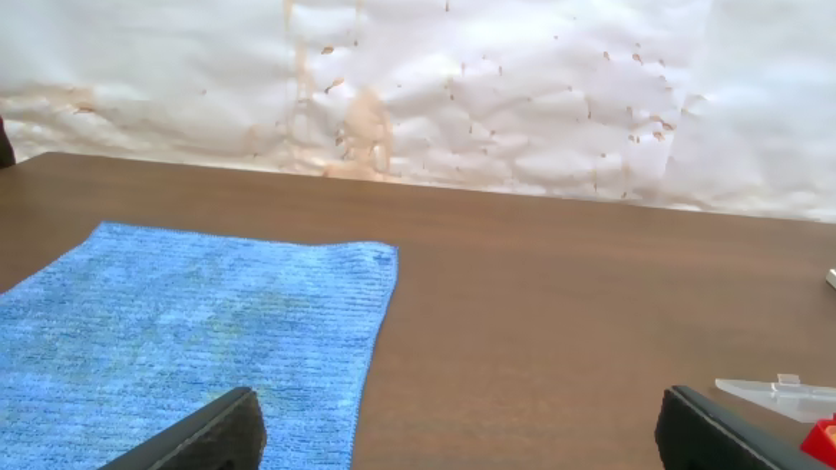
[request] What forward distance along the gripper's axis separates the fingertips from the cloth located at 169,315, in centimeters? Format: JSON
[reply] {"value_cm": 21.3}
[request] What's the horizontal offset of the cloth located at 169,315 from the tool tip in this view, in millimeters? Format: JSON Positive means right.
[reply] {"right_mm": -232}
